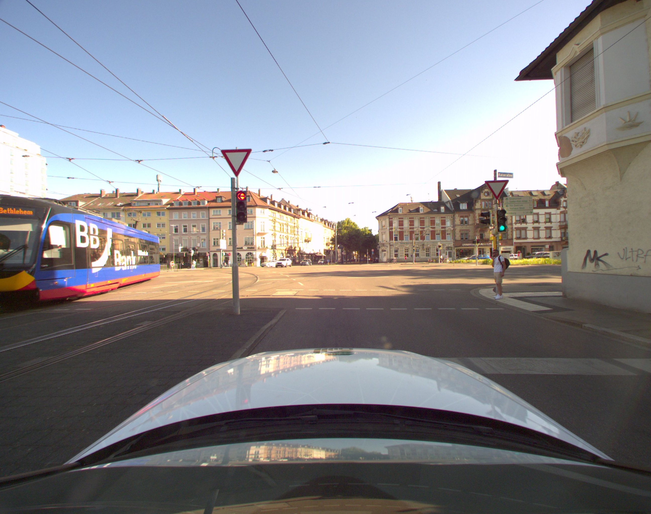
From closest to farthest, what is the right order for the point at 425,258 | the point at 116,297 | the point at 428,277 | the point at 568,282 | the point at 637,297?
the point at 637,297, the point at 568,282, the point at 116,297, the point at 428,277, the point at 425,258

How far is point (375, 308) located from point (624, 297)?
612cm

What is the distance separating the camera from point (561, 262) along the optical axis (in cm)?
772

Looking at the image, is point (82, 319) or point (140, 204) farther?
point (140, 204)

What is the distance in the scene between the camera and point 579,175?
6.99m

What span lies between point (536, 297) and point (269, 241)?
56.1 metres

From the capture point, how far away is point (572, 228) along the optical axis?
24.3 feet

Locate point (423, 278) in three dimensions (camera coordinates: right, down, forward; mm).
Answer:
(5995, 1446, 15606)

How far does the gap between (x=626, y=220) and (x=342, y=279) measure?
11847 millimetres

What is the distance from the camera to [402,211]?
5776 cm

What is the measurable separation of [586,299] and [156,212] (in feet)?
238

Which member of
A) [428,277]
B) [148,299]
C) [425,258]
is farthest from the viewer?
[425,258]

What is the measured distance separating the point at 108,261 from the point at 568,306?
16371 mm

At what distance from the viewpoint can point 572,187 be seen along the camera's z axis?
737 cm

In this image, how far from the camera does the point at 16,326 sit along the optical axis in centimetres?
553

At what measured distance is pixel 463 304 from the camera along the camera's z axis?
24.5 feet

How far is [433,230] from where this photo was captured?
188 ft

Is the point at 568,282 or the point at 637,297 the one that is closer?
the point at 637,297

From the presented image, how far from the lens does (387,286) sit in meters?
11.7

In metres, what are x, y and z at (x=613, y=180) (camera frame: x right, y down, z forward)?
(7.27, -1.89, 6.25)

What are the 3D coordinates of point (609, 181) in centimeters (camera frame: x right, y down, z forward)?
(730, -191, 636)

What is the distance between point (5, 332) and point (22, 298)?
3.99m

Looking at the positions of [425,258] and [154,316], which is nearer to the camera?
[154,316]
